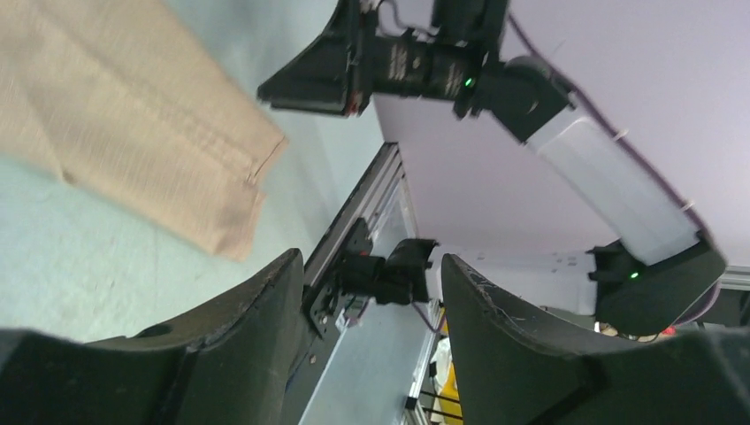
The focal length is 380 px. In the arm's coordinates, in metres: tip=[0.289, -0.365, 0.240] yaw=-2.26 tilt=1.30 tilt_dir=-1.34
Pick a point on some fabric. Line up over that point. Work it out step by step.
Fabric: at (128, 115)
Where the gripper would land: (54, 241)
Error right in the picture ≈ 0.048 m
Error up in the picture ≈ 0.093 m
Picture right, in the arm's axes = (cos(yaw), sin(yaw)) = (cos(-2.26), sin(-2.26)) = (-0.636, -0.772)
Picture up, in the arm's axes = (-sin(yaw), cos(yaw)) = (0.772, -0.636)
Move = error right · picture right + error up · picture up = 0.048 · (-0.636, -0.772) + 0.093 · (0.772, -0.636) = (0.041, -0.096) m
New position = tip + move = (0.289, -0.365) + (0.041, -0.096) = (0.330, -0.461) m
Distance to move = √(0.041² + (-0.096)²) = 0.104 m
Already lined up (within 0.02 m)? 0.104 ≥ 0.02, so no
